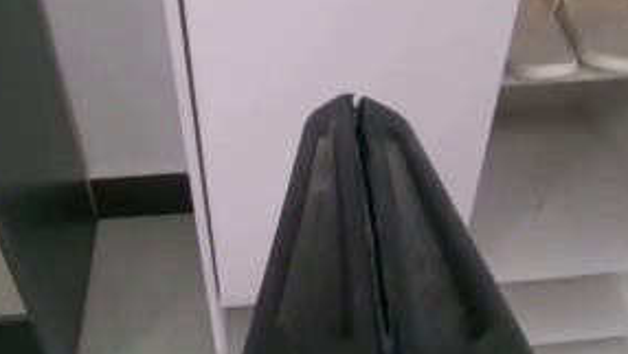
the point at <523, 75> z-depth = 27 inches
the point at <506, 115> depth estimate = 39 inches
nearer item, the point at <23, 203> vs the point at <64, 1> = the point at <23, 203>
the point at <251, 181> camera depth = 26 inches
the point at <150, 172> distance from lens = 40 inches
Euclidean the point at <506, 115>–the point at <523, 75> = 11 inches
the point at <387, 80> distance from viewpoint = 23 inches
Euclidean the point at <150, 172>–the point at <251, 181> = 16 inches
